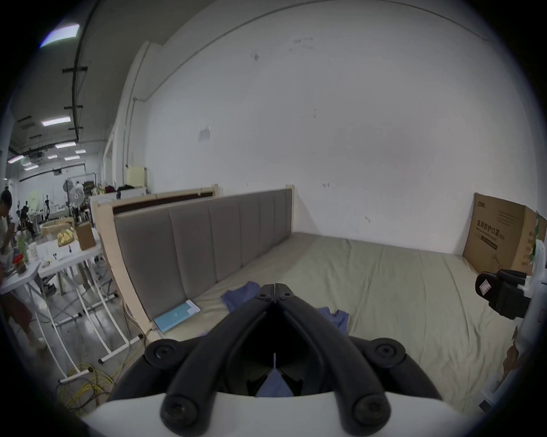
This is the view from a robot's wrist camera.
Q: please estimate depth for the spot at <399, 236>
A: 94.5 centimetres
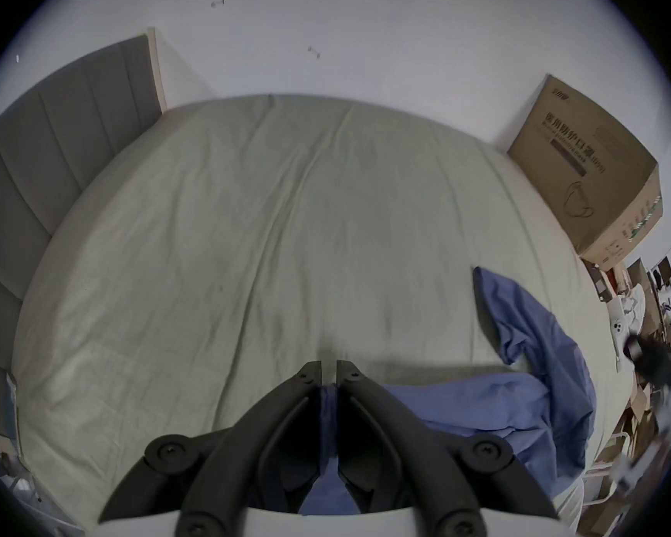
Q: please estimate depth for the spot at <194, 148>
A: 35.5 centimetres
